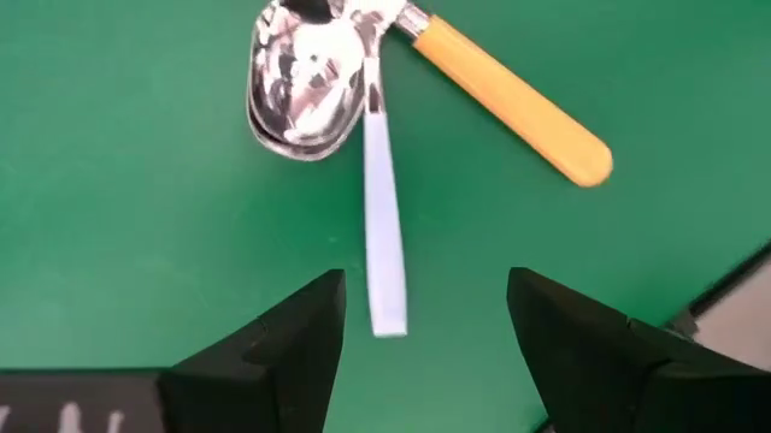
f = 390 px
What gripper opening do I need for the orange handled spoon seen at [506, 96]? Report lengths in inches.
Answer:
Approximately 0.7 in.
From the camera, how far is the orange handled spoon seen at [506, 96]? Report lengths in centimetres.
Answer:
Approximately 14.6 cm.
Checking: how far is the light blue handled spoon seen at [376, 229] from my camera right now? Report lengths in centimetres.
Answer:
Approximately 14.7 cm.
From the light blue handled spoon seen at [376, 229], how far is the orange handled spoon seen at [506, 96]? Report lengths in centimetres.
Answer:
Approximately 7.0 cm.
